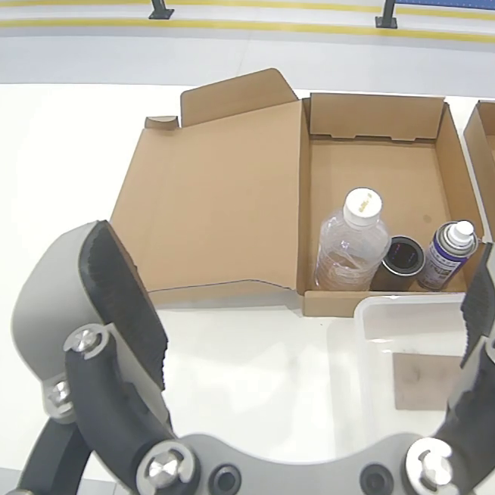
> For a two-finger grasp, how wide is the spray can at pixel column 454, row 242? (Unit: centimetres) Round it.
4 centimeters
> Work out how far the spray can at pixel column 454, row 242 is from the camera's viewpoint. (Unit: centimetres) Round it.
37 centimeters
